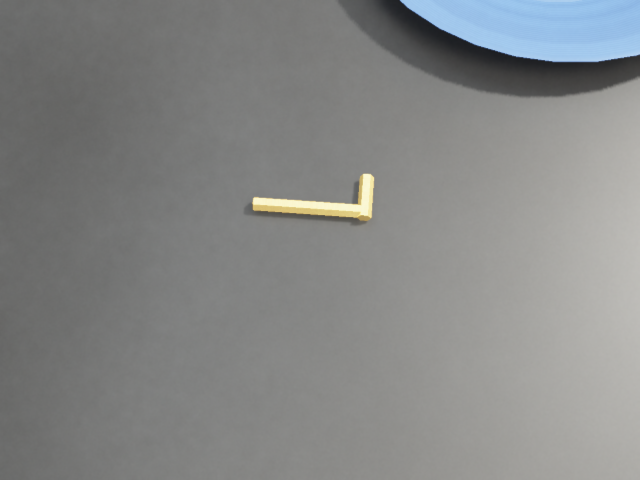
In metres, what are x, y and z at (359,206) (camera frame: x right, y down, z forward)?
(0.017, -0.015, 0.437)

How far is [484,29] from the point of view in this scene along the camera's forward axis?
463 millimetres

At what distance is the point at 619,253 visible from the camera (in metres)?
0.433

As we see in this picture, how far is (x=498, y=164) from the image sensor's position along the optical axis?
0.451 m

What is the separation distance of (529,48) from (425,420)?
0.177m

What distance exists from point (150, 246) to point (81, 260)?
3.0 cm

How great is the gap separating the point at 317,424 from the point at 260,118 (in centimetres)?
14.6

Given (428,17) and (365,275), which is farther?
(428,17)

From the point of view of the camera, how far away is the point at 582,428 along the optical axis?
401mm

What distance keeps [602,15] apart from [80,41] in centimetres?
25.0

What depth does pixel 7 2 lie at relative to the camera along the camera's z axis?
19.35 inches

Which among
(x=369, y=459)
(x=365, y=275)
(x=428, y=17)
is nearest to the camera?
(x=369, y=459)

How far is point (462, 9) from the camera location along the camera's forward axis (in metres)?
0.471

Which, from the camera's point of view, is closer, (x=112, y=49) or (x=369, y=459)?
(x=369, y=459)

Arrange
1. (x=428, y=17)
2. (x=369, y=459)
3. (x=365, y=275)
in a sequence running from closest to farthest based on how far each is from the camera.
(x=369, y=459) < (x=365, y=275) < (x=428, y=17)

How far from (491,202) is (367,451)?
12.5cm

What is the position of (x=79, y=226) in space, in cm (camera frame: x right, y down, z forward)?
(-10.6, -0.6, 44.0)

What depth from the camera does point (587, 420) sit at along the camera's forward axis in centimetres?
40.2

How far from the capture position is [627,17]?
47.0cm

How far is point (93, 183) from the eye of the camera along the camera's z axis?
0.449 metres

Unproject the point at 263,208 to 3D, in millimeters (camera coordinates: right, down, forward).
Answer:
(-25, -14, 439)

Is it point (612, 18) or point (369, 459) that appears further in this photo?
point (612, 18)

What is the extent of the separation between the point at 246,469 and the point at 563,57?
23.0 cm
